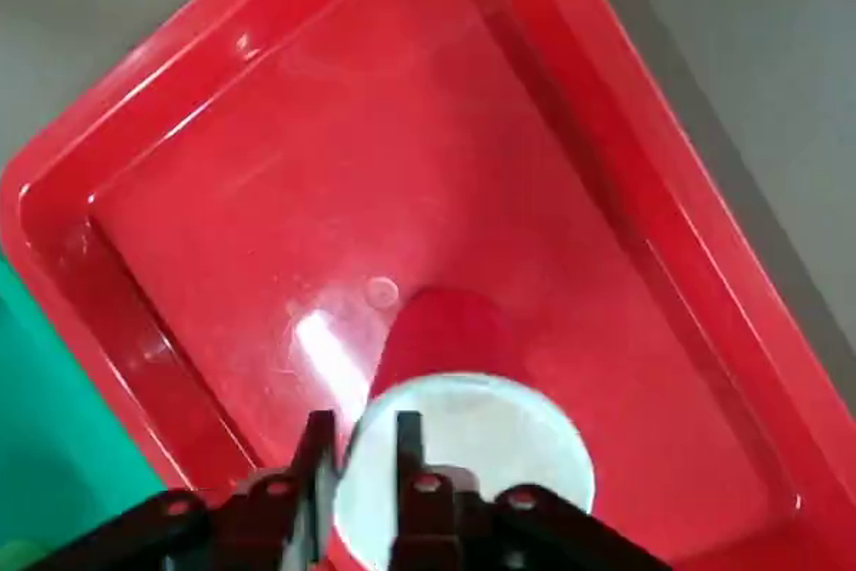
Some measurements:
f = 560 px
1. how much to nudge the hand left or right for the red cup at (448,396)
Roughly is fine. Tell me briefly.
Approximately 2 centimeters to the right.
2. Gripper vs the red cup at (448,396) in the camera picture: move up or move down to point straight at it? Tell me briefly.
It's up.
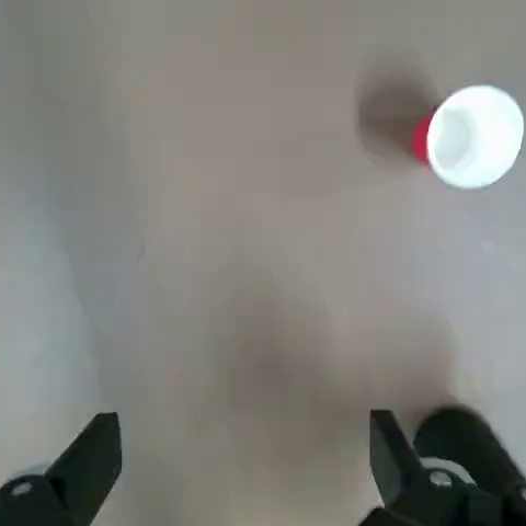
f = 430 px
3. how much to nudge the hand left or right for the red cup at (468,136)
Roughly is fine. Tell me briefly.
Approximately 20 centimeters to the right.
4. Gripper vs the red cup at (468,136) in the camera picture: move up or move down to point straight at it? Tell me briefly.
It's up.
